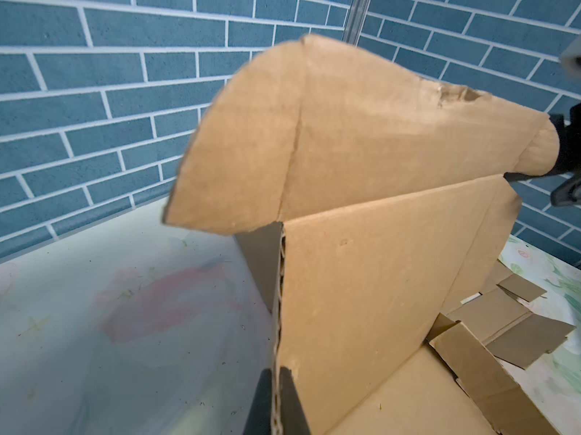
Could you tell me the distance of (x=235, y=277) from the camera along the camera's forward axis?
36.0 cm

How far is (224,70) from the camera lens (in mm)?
474

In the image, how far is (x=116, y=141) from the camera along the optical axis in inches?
14.84

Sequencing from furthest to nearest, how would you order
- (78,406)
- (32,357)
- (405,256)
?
1. (32,357)
2. (78,406)
3. (405,256)

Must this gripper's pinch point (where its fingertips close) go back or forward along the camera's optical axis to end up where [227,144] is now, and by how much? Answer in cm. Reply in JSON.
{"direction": "back", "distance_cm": 3.1}

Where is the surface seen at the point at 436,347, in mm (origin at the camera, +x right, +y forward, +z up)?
(190, 320, -160)

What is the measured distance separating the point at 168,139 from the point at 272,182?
455 millimetres

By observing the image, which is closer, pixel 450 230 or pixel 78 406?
pixel 450 230

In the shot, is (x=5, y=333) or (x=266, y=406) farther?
(x=5, y=333)

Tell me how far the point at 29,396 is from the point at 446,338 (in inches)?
18.31

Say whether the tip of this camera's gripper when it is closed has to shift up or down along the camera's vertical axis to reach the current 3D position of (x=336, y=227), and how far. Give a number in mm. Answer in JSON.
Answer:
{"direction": "up", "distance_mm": 54}

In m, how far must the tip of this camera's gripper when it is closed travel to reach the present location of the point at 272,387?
0.01

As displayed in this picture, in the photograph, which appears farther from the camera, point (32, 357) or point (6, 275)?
point (6, 275)

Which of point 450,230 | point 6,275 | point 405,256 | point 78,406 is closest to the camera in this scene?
point 405,256

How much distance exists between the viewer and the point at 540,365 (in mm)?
364

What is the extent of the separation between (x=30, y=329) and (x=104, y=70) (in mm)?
317

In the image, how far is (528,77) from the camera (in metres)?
0.57

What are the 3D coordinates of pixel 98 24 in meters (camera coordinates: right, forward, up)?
(-0.238, 0.304, 0.222)

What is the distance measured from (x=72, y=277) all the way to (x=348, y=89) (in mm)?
404

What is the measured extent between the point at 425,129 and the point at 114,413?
33.1 cm

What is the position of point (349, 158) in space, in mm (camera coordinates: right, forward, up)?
(20, 88, 18)

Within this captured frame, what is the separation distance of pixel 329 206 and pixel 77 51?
0.39m

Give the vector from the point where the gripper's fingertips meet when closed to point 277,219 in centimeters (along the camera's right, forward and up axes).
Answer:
(0.3, -0.9, 5.7)

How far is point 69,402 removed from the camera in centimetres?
21.3

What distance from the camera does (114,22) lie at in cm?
31.5

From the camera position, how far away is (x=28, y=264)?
30.5 centimetres

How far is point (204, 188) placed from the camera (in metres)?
0.06
